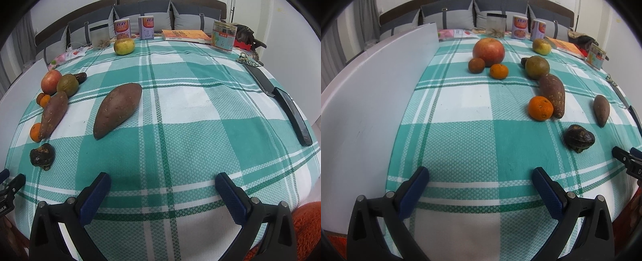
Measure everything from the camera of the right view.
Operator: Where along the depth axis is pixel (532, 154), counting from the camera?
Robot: 11.9 cm.
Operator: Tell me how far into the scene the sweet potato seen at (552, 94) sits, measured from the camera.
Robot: 13.8 cm.
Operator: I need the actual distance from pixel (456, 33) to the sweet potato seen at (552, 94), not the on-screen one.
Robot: 45.2 cm.
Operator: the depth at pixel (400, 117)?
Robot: 14.7 cm.
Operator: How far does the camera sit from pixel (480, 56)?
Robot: 20.5 cm.
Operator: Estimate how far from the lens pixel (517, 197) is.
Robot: 9.5 cm.
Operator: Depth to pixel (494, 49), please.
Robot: 19.5 cm.
